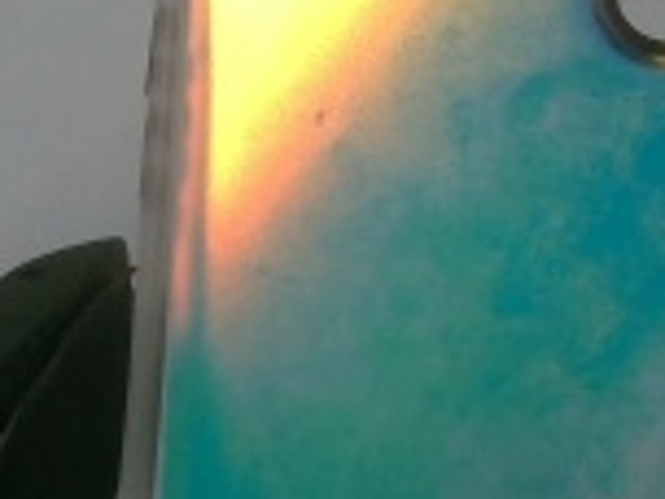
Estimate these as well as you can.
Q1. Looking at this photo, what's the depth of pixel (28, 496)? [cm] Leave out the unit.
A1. 7.7

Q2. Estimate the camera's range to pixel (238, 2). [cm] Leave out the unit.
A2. 9.7

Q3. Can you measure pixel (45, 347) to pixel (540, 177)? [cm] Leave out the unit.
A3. 4.7

